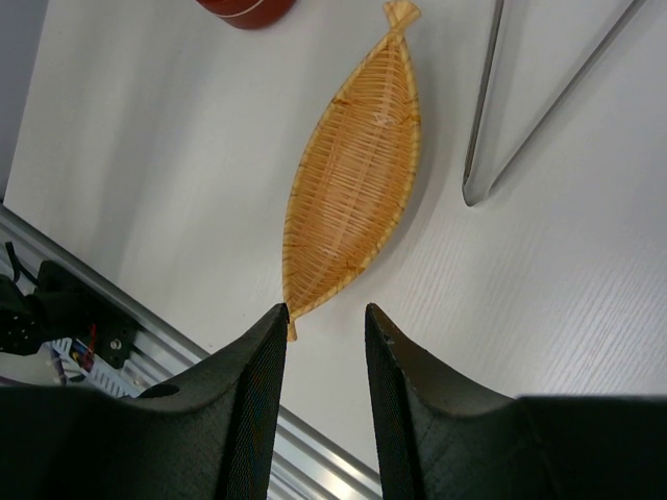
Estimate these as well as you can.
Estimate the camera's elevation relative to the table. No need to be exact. The camera is at 36 centimetres.
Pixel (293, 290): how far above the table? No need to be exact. It's 4 centimetres up.
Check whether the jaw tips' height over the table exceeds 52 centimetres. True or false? False
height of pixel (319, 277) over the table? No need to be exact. It's 2 centimetres up.
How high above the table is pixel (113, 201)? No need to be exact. It's 0 centimetres up.
